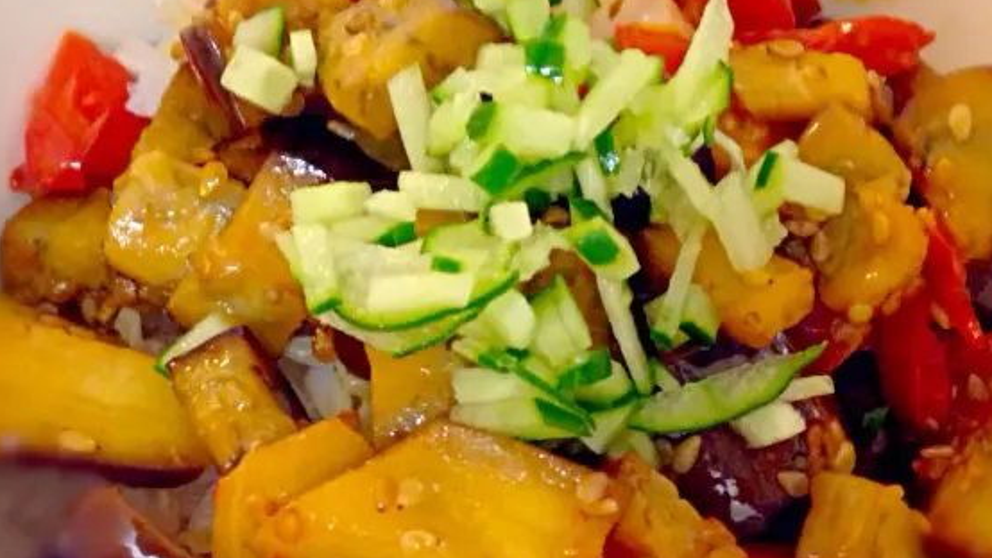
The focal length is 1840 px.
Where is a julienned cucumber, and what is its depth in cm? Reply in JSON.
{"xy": [720, 396], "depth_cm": 16.9}
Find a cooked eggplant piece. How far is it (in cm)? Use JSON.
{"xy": [455, 533], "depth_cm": 15.9}
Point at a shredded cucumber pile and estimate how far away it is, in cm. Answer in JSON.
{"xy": [532, 170], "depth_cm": 16.9}
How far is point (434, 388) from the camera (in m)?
0.17
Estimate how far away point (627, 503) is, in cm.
16.4
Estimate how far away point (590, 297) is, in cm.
17.0
